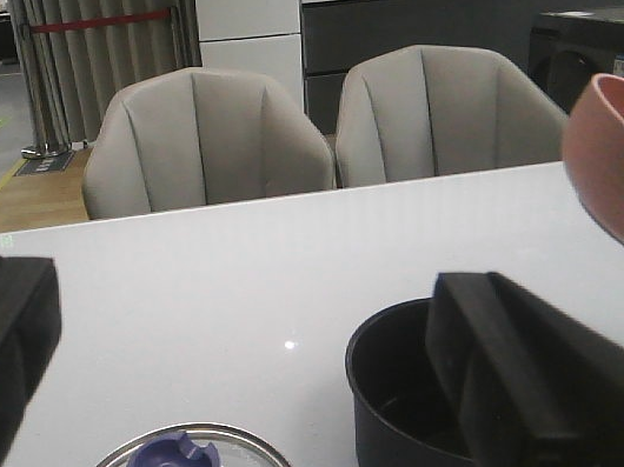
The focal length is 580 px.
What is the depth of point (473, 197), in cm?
87.7
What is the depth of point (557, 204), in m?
0.83
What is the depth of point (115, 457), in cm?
45.1
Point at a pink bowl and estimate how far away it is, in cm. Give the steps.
Position in the image: (593, 135)
Edge pixels: (592, 78), (592, 217)
Size in pixels = 217 - 78 = 139 px
Actual size: about 7.6 cm
Depth = focal length * actual size / size in pixels = 580 * 7.6 / 139 = 31.7 cm
